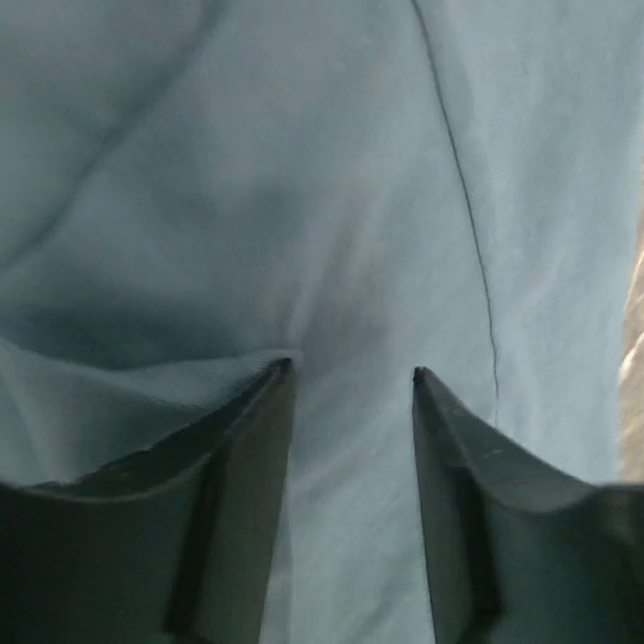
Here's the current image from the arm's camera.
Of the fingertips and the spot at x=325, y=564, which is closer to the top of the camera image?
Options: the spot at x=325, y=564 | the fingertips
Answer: the fingertips
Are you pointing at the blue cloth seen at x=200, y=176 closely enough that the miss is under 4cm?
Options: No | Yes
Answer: No
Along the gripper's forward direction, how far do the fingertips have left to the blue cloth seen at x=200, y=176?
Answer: 15mm.
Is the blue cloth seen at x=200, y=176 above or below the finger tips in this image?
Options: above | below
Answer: above
